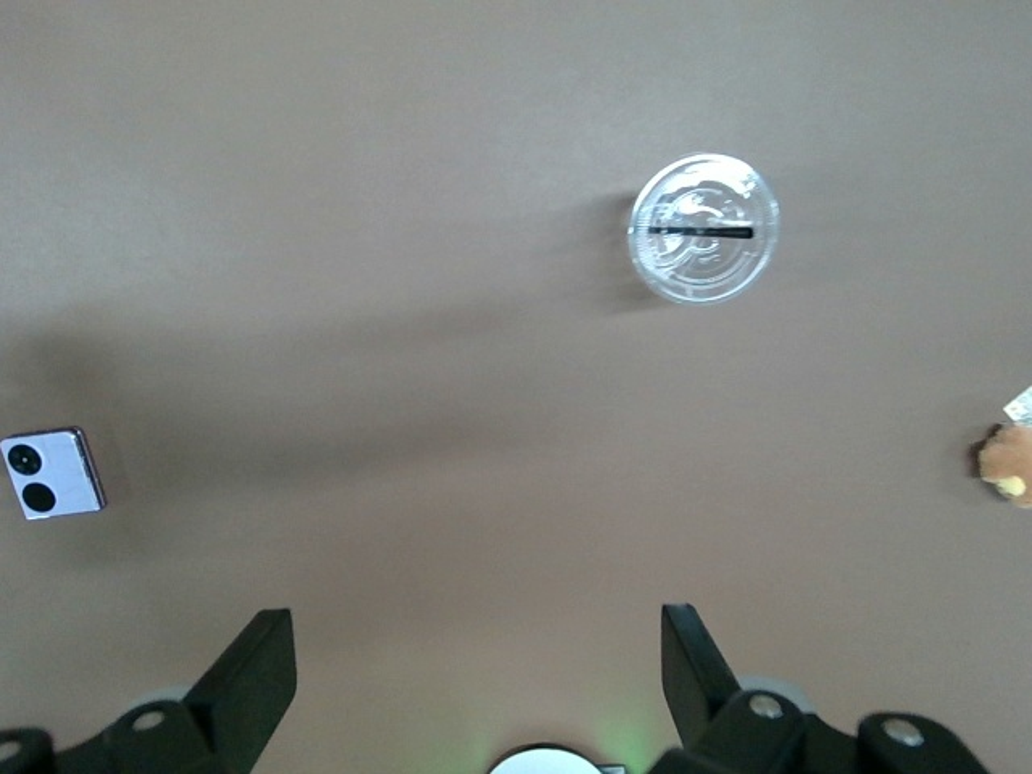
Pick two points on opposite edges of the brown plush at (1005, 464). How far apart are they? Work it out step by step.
Real size ≈ 6.7 cm
Opposite edges: (1005, 426), (1005, 497)
Apparent size = 497 − 426 = 71 px
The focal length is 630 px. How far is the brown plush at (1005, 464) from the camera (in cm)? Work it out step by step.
Depth = focal length × real size ÷ apparent size = 630 × 6.7 ÷ 71 = 59.5 cm
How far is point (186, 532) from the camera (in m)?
0.63
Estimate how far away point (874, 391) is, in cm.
57.8
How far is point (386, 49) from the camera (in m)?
0.51
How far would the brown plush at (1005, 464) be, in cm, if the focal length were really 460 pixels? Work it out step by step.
Depth = focal length × real size ÷ apparent size = 460 × 6.7 ÷ 71 = 43.4 cm
